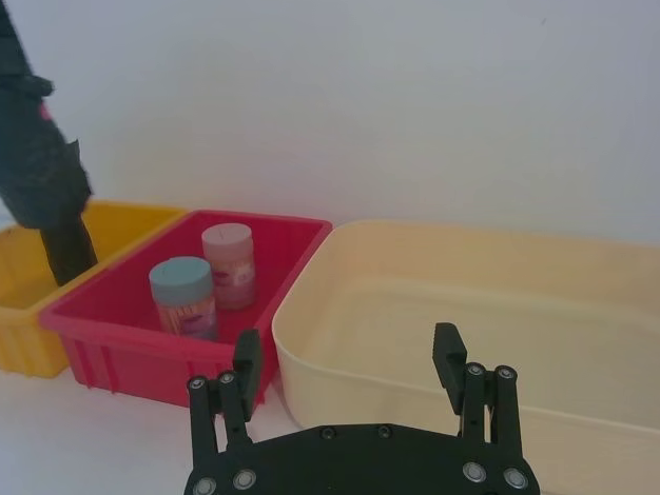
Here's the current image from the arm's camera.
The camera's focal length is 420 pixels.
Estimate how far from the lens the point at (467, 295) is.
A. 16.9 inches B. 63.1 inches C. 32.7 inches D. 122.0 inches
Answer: A.
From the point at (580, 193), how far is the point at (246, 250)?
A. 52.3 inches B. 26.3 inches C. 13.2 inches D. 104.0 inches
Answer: C.
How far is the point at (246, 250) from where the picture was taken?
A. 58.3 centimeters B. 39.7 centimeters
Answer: B.
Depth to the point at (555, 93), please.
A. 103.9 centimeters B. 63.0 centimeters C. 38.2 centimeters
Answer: C.
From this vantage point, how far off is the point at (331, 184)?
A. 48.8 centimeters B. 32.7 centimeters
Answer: A.
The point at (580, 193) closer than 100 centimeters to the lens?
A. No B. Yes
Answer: B.
